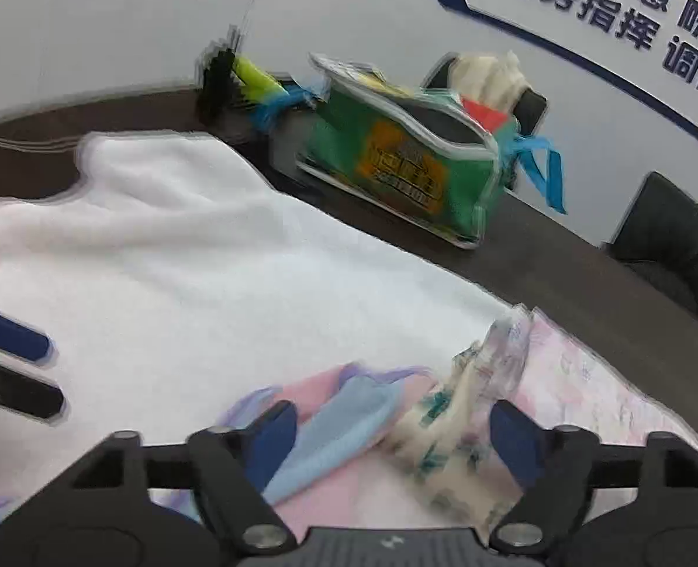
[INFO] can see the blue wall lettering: yes
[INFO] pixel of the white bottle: not in view
